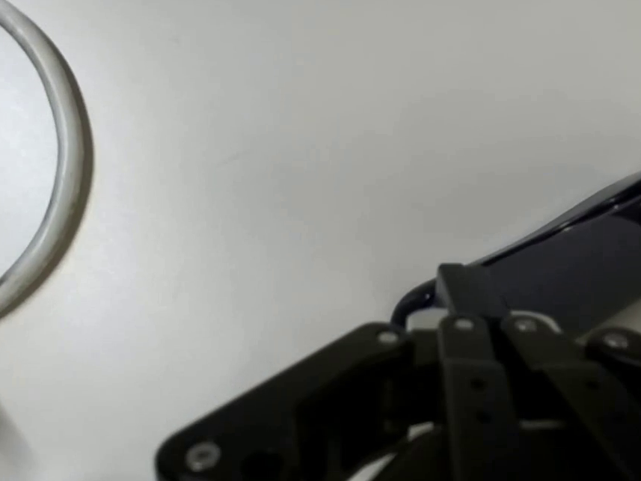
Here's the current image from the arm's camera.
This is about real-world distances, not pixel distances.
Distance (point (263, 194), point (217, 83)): 4.7 cm.
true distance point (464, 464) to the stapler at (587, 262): 11.5 cm.
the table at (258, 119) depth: 21.5 cm.
